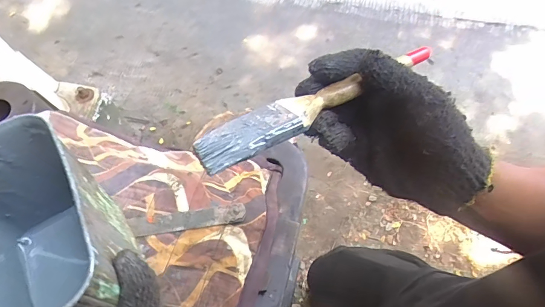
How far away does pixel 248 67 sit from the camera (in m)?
1.794

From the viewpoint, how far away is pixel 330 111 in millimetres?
275

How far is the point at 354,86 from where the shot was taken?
269 mm

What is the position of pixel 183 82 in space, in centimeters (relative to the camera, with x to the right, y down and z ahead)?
(-37.6, -30.1, 158.4)

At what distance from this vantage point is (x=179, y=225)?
441 millimetres

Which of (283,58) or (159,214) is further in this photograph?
(283,58)

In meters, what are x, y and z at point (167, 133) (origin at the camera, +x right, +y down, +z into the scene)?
(-0.431, -0.081, 1.533)

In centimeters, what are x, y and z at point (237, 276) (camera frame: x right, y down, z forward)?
(-4.0, 14.1, 42.8)

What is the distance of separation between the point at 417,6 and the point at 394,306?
71.26 inches

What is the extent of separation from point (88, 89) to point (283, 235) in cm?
106.3

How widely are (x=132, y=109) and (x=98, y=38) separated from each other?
1.376 feet

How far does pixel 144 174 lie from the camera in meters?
0.476

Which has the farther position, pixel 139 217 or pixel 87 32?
pixel 87 32

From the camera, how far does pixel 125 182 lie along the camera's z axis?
46.7 centimetres

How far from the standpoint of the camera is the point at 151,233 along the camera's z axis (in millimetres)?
436

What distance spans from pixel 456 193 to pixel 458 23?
1.937 metres

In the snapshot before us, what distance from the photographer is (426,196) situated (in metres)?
0.306

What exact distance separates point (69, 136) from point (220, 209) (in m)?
0.257

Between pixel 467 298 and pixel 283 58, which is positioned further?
pixel 283 58

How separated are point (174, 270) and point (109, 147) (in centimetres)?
21.6

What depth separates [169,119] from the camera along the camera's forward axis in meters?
1.530

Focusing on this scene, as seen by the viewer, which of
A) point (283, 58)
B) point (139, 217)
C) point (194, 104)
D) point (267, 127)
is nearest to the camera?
point (267, 127)

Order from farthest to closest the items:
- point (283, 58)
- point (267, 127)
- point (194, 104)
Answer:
point (283, 58) → point (194, 104) → point (267, 127)
